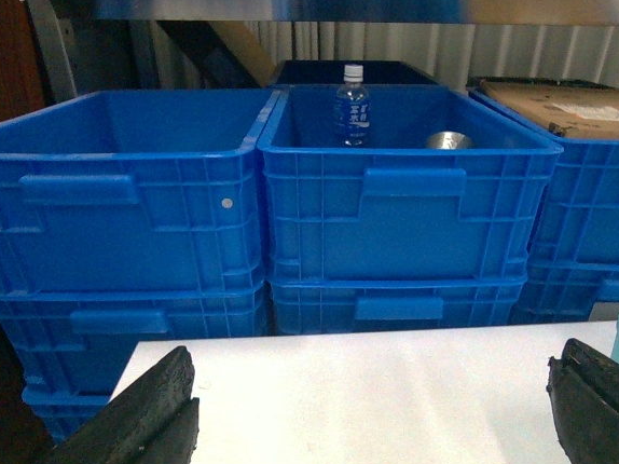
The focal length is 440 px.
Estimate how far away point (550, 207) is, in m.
0.523
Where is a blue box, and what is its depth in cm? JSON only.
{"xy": [395, 208], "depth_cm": 46.5}
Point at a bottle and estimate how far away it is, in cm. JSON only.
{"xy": [352, 103], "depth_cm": 71.0}
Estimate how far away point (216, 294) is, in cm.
47.7
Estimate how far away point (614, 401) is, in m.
0.083
